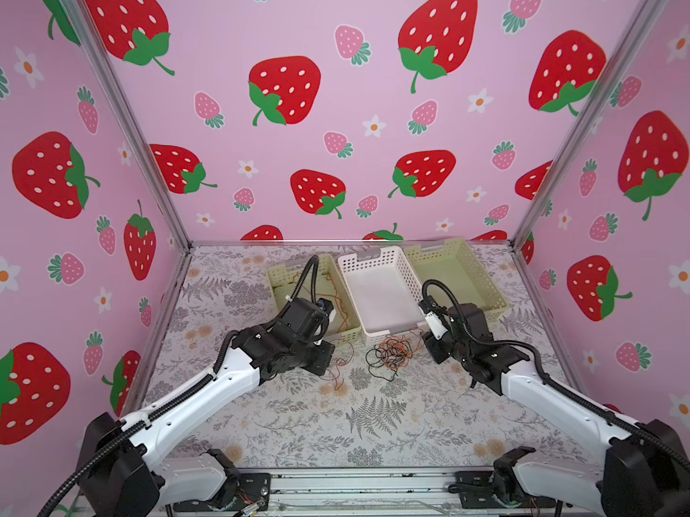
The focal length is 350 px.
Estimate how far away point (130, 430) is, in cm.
41.2
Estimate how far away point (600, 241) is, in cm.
88.2
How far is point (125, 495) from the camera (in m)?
0.39
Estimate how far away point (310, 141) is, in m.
0.98
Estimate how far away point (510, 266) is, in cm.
117.9
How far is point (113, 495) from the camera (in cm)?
39.1
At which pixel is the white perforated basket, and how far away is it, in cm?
(386, 300), 114.0 cm
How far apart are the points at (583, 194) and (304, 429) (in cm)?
96.4
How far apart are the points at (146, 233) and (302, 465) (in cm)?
77.5
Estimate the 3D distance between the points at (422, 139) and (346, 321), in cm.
55.6
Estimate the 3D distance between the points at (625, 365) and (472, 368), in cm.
45.8
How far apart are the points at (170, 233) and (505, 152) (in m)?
1.09
